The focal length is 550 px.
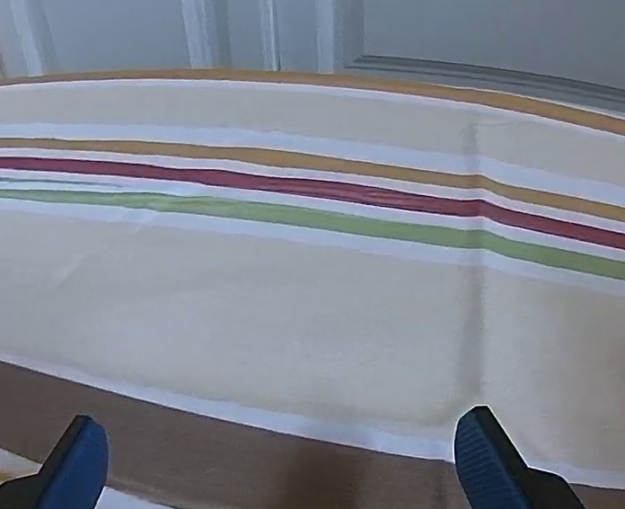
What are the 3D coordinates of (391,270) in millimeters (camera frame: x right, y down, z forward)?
(29, 6, 200)

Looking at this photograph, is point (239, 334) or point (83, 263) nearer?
point (239, 334)

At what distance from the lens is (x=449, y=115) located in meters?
0.286

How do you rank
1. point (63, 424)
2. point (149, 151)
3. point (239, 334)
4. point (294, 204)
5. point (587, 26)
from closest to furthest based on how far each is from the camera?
point (63, 424)
point (239, 334)
point (294, 204)
point (149, 151)
point (587, 26)

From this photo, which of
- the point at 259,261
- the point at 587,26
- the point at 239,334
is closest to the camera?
the point at 239,334

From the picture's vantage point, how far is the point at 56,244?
0.701ft

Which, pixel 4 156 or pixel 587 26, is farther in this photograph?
pixel 587 26

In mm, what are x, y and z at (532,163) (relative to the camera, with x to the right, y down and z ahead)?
(108, -45, 254)

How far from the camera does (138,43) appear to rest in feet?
1.969

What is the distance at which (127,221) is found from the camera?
0.223 metres

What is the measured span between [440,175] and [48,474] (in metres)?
0.205

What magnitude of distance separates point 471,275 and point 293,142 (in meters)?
0.115

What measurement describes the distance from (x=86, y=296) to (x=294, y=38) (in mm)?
486

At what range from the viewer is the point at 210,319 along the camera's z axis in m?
0.183

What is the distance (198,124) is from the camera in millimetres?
282

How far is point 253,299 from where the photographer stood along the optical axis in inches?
7.45

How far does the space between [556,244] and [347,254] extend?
0.285 feet

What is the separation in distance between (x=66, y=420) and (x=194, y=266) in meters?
0.075

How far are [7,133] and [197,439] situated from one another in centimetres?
24.4

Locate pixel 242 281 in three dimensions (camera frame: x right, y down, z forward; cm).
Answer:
(-2.5, 1.0, 19.6)

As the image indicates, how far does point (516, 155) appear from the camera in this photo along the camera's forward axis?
0.258 metres

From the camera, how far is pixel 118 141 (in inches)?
10.78
